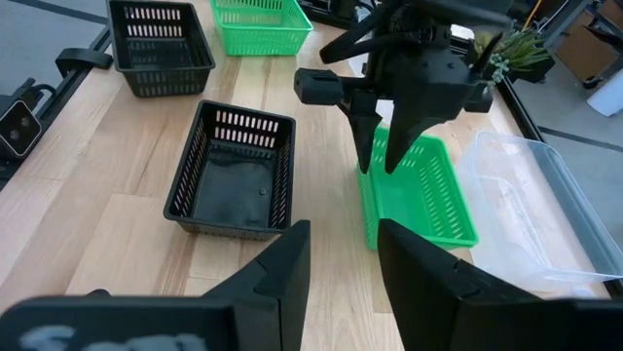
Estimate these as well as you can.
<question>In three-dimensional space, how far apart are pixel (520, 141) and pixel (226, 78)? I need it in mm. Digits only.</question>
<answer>424</answer>
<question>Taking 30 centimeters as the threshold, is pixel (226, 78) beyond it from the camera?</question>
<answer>yep</answer>
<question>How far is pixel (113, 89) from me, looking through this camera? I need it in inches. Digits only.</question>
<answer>15.7</answer>
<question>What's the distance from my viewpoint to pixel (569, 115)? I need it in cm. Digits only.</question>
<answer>240.2</answer>
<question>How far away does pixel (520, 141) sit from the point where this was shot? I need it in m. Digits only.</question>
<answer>0.433</answer>
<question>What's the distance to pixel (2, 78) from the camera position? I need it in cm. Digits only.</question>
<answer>120.5</answer>
